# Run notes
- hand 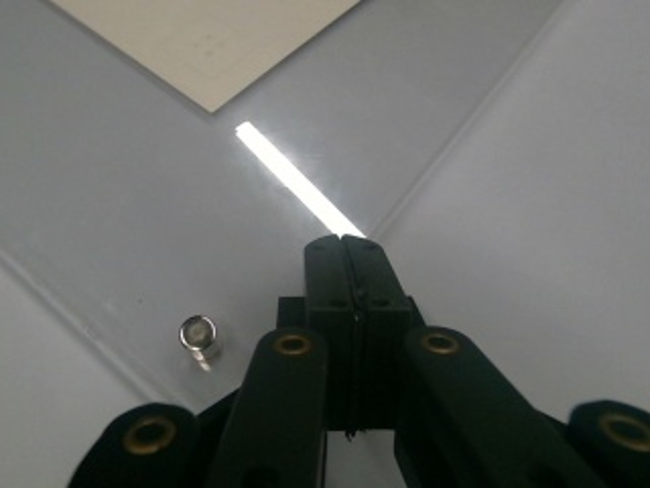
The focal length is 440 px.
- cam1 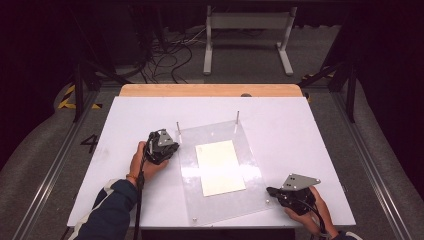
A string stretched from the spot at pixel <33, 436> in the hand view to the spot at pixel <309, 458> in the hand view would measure 4.1 inches.
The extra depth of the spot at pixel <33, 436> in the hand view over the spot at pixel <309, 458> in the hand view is 2.5 inches.
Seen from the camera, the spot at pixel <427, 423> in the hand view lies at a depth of 2.5 inches.
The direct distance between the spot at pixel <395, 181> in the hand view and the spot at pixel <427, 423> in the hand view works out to 4.0 inches.
